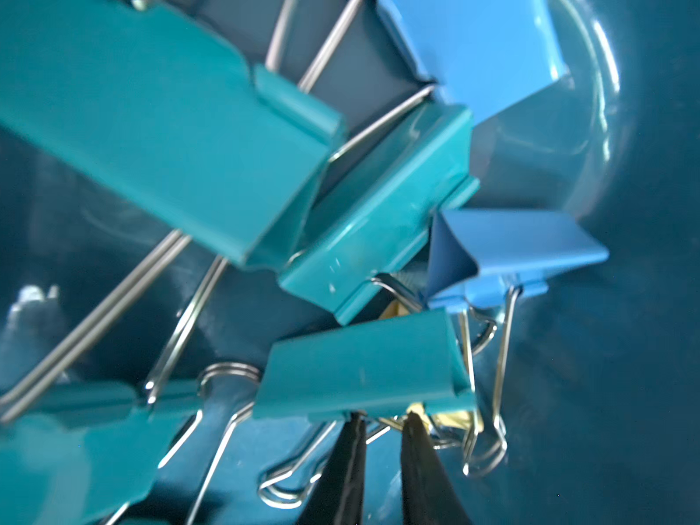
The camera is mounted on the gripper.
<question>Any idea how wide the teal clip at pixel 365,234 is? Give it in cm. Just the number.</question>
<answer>2.5</answer>
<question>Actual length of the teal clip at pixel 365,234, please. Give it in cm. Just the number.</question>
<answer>5.3</answer>
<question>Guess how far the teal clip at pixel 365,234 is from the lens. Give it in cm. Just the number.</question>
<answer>6.5</answer>
